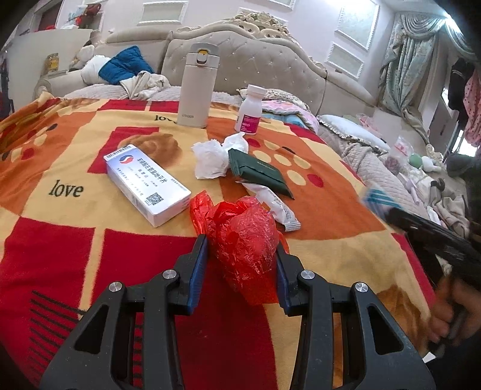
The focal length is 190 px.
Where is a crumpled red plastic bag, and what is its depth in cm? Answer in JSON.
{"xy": [245, 240], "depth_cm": 10.0}
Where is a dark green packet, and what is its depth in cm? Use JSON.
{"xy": [260, 174], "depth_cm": 21.5}
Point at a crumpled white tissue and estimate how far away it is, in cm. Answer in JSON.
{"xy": [215, 157], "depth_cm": 21.2}
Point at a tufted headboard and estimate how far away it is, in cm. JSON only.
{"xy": [255, 66], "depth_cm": 123.2}
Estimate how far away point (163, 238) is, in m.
0.148
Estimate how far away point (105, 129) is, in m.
0.263
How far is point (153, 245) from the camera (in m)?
0.140
